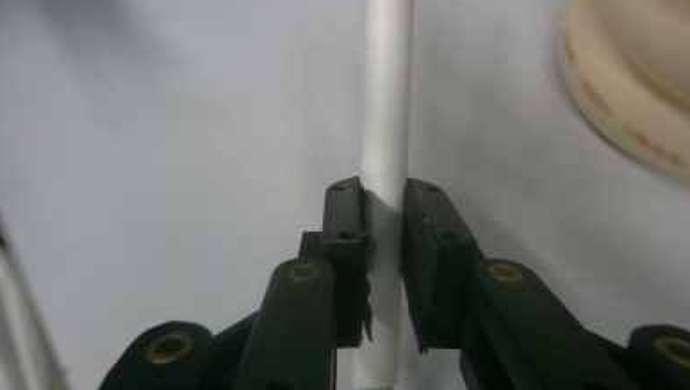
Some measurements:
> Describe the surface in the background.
a plain, pale grey-white surface
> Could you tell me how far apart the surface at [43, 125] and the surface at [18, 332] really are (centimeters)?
~10.1 centimetres.
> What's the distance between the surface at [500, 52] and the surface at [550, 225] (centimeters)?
~7.2 centimetres.
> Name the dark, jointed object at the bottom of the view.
a robot gripper
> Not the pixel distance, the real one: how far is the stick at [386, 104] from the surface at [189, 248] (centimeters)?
~11.5 centimetres.
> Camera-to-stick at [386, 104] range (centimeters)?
~8.4 centimetres.
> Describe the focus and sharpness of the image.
slightly soft and blurry
